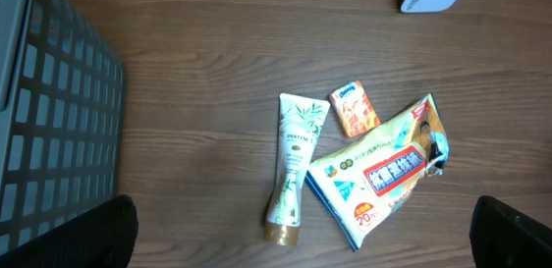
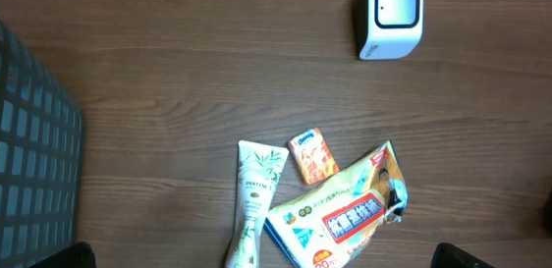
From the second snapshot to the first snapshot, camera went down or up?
down

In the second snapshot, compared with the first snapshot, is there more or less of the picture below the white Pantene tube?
less

